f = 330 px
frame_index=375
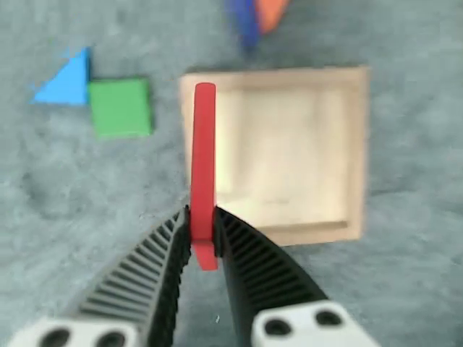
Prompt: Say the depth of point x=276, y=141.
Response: roughly 208 mm

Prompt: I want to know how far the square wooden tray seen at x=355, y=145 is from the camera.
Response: roughly 213 mm

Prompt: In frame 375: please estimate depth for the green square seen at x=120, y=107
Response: roughly 195 mm

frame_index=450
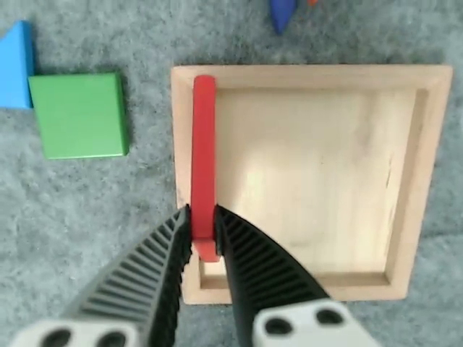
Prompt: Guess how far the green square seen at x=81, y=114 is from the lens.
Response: roughly 126 mm

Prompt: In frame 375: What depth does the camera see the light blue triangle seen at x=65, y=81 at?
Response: roughly 193 mm

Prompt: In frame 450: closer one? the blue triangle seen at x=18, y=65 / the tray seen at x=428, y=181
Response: the blue triangle

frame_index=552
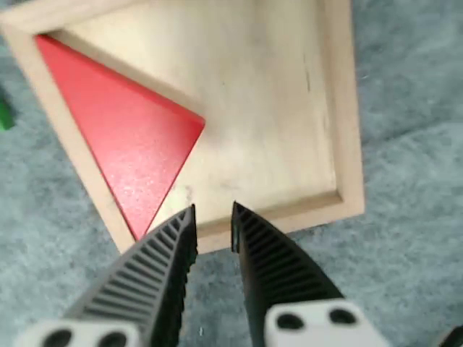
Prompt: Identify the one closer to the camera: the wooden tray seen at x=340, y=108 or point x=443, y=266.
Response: the wooden tray seen at x=340, y=108

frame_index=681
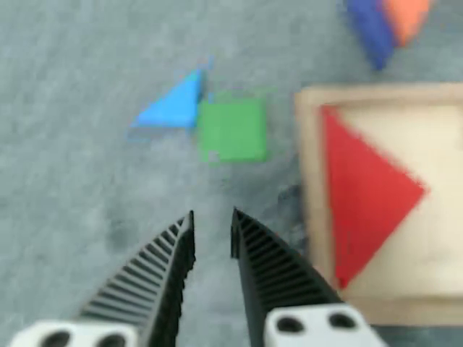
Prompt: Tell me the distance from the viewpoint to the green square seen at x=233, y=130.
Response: roughly 151 mm

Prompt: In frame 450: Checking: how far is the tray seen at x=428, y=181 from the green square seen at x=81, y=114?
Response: roughly 147 mm

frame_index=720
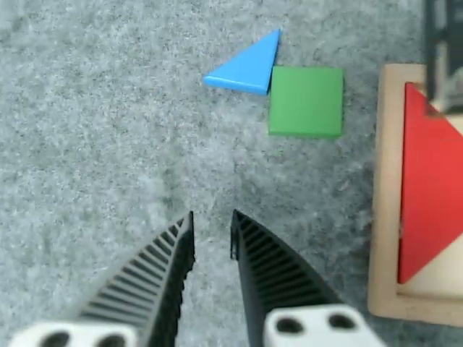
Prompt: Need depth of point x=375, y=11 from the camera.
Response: roughly 152 mm

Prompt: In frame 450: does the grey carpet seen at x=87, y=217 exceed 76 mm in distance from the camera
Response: yes

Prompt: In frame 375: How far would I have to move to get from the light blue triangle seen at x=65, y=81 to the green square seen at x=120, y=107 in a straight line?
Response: roughly 35 mm

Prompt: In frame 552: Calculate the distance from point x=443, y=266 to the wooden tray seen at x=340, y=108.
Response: roughly 112 mm

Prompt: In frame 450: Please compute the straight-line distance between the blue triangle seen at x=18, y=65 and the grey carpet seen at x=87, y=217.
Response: roughly 71 mm

